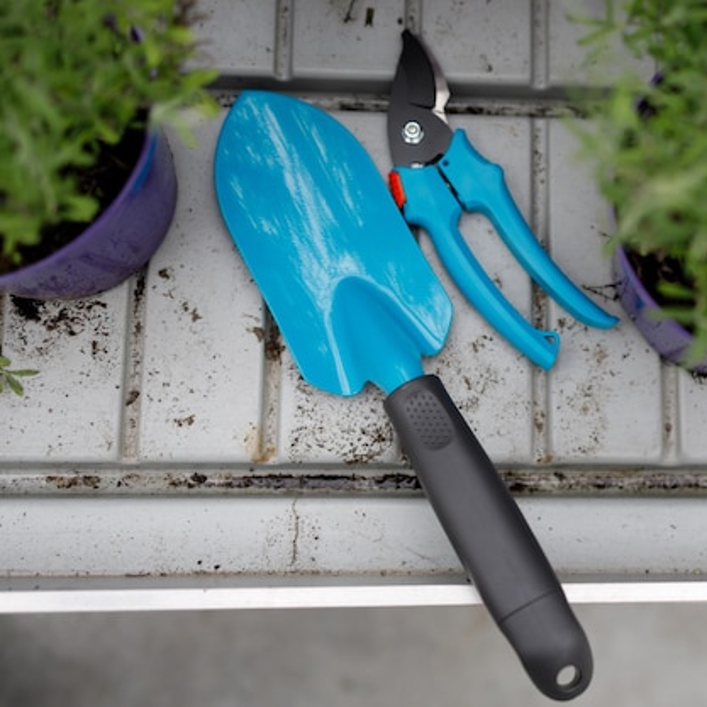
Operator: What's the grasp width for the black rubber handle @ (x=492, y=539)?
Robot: Roughly 3.4 centimetres.
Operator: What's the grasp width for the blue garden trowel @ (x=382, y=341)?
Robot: Roughly 7.7 centimetres.
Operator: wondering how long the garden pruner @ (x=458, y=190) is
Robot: I'd put the garden pruner @ (x=458, y=190) at 18.1 centimetres.
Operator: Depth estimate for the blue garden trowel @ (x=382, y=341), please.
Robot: Around 70.3 centimetres.
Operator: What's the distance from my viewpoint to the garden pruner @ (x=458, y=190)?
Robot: Roughly 71.9 centimetres.
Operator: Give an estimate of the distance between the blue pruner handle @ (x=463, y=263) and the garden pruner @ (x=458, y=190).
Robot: Around 3.8 centimetres, point to point.
